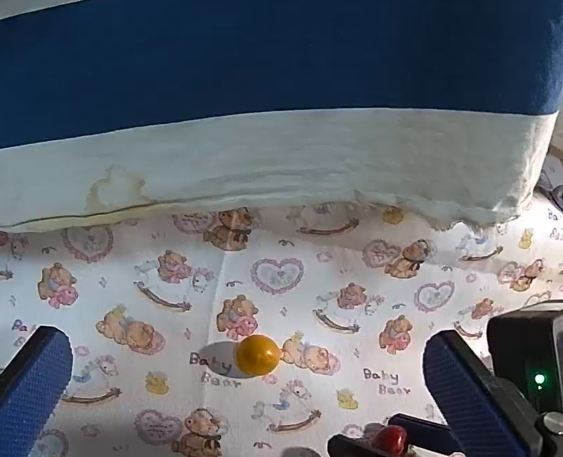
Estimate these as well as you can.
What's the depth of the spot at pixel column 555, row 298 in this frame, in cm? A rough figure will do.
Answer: 36 cm
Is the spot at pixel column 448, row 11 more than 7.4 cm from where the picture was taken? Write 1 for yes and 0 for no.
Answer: 1
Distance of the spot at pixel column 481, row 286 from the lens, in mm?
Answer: 327 mm
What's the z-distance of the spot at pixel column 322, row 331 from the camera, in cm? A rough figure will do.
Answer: 32 cm
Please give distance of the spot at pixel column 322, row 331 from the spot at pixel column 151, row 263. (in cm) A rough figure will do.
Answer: 14 cm
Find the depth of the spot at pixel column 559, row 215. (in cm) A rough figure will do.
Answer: 31 cm
